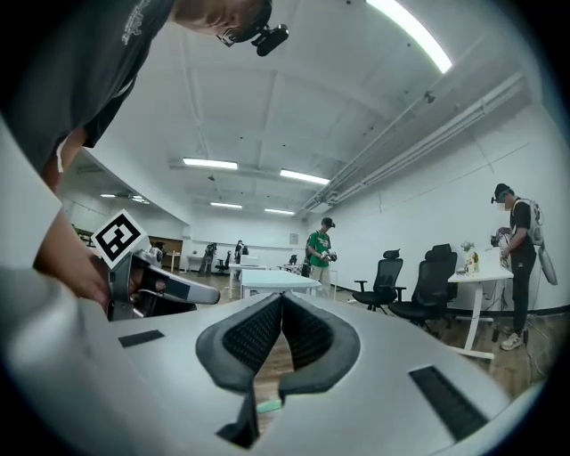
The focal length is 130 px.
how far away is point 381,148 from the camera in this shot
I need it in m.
Roughly 2.430 m.
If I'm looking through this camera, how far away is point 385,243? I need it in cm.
Roughly 265.0 cm.
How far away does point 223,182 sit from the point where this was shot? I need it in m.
Roughly 4.555 m.
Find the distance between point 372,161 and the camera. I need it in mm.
Roughly 2892 mm.
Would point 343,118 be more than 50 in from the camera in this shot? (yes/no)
Yes.
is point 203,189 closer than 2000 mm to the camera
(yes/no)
No.
